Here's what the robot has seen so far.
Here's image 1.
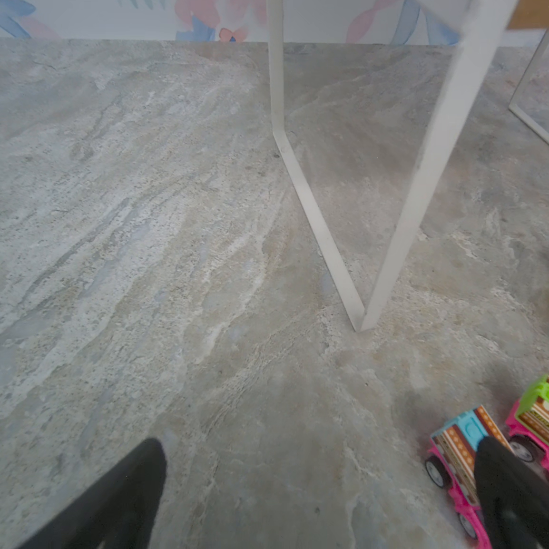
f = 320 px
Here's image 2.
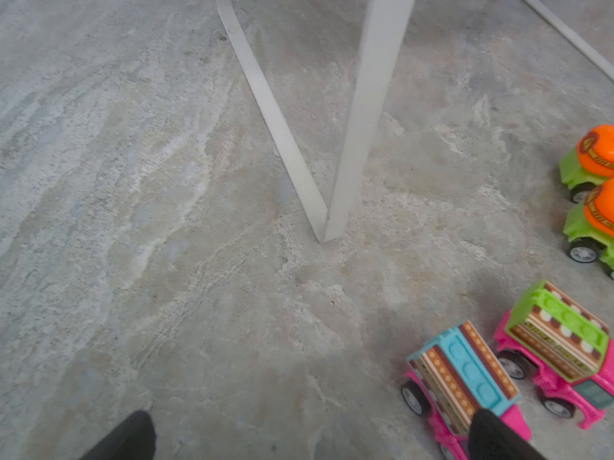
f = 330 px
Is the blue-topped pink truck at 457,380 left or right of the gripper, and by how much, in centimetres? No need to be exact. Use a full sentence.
Lining my fingers up with the blue-topped pink truck at 457,380 takes a sideways move of 5 cm right.
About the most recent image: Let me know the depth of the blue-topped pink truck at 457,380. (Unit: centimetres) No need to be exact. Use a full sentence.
The blue-topped pink truck at 457,380 is at a depth of 11 cm.
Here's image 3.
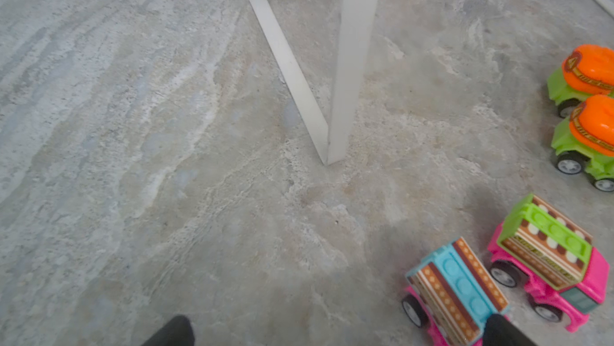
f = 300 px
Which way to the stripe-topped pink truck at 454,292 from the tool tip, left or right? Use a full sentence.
Aligning the TCP with the stripe-topped pink truck at 454,292 requires a shift to the right.
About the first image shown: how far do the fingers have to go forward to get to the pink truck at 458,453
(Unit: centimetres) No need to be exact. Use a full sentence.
Along the gripper's pointing direction, the pink truck at 458,453 lies ahead of the fingertips by 3 cm.
